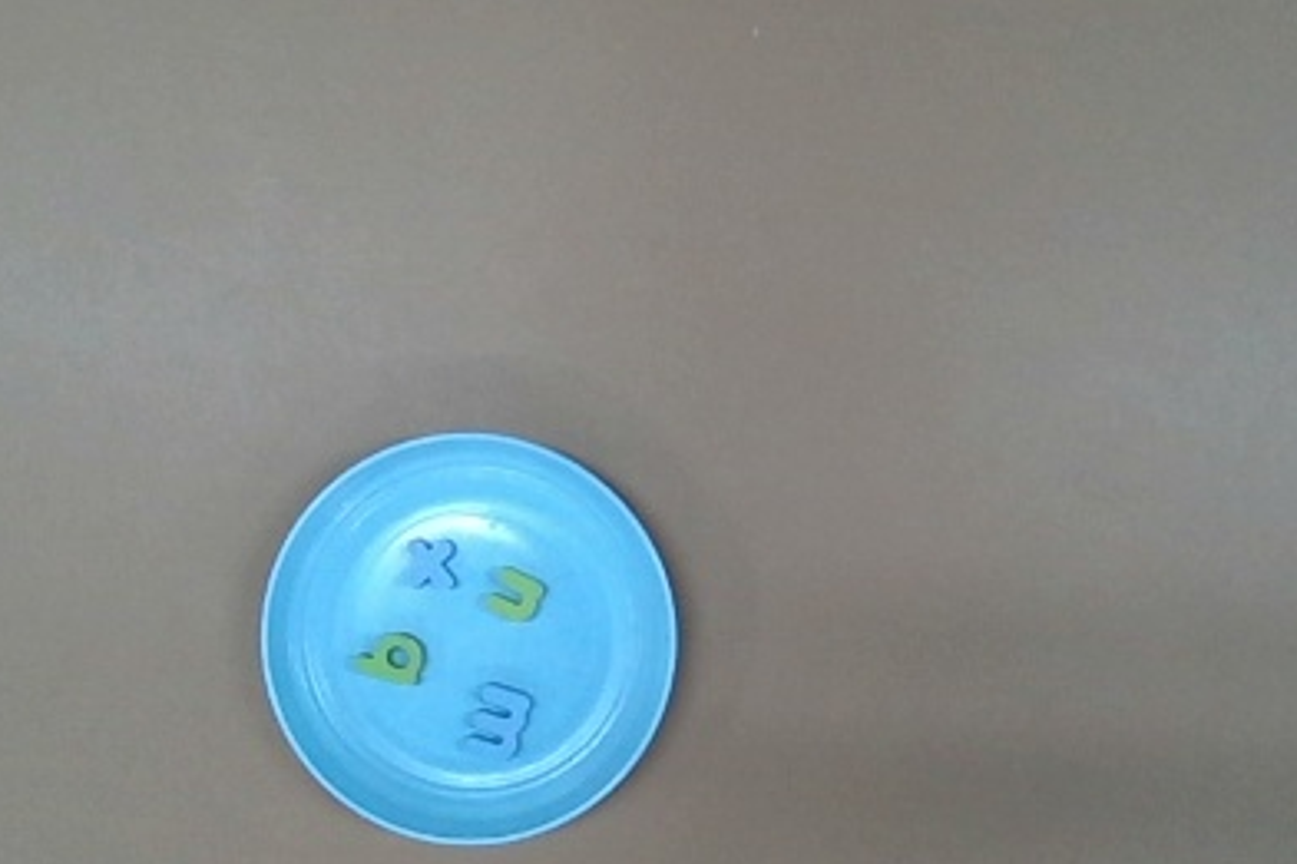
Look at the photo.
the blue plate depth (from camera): 64 cm.
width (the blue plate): 20 cm.
